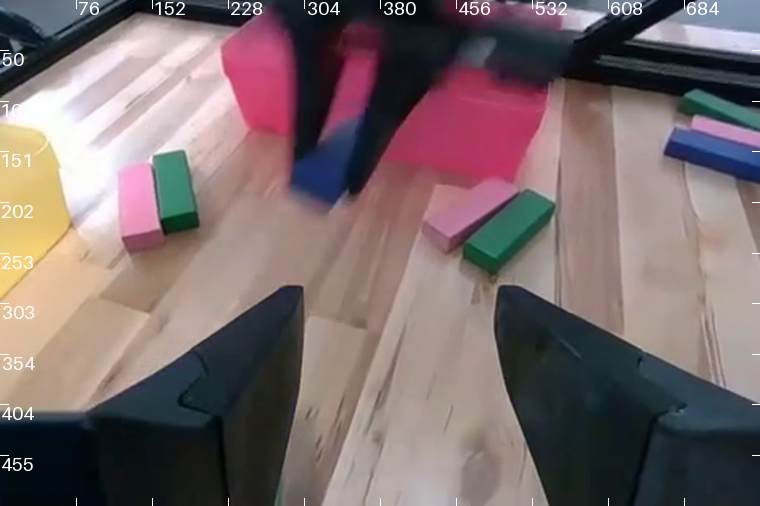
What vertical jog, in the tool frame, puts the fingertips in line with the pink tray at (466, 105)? up by 0.9 centimeters
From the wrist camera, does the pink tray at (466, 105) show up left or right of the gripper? right
